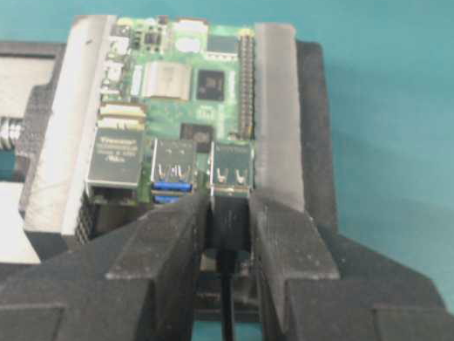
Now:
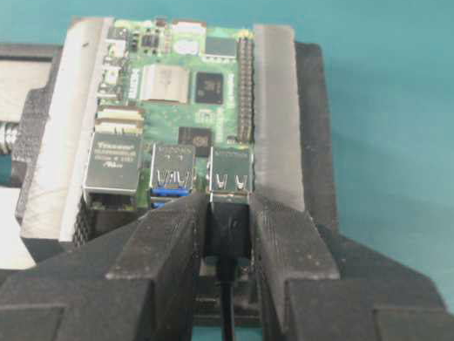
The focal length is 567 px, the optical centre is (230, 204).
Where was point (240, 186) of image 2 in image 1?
[241, 180]
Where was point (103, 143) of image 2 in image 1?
[105, 138]
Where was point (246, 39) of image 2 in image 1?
[247, 37]
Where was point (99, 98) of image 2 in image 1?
[102, 94]
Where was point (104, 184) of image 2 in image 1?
[106, 178]
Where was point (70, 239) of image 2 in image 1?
[72, 232]
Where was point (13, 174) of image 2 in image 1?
[16, 169]
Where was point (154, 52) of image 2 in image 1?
[157, 50]
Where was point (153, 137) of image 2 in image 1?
[155, 133]
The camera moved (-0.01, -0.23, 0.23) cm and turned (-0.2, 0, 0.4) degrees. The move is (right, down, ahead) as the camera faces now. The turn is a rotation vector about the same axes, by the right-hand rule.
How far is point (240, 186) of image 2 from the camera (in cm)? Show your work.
Same point in image 1: (241, 180)
Lens distortion: small
Without the rotation = (241, 180) rotated by (0.2, 0, -0.4) degrees = (241, 178)
Parallax in y = 178 - 186 = -8 px, too small to triangulate
Depth by eye ≈ 17.3 cm
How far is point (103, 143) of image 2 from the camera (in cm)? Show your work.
Same point in image 1: (105, 138)
Lens distortion: small
Without the rotation = (105, 138) rotated by (0.2, 0, -0.4) degrees = (104, 137)
Parallax in y = 137 - 143 = -6 px, too small to triangulate
Depth by eye ≈ 17.7 cm
